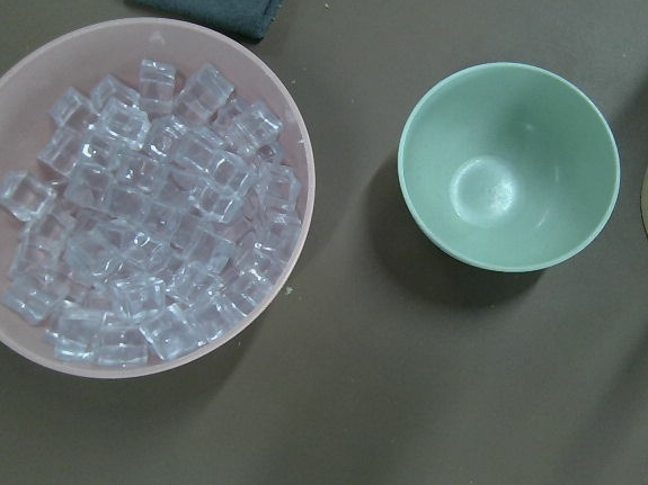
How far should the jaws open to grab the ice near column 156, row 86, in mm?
21

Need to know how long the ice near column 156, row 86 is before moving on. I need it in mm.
32

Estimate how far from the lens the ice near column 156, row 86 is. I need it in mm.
323

